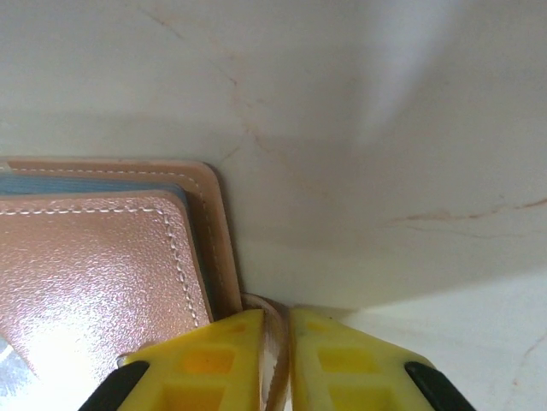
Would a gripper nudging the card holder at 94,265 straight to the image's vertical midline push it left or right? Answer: right
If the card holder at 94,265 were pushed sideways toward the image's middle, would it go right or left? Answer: right
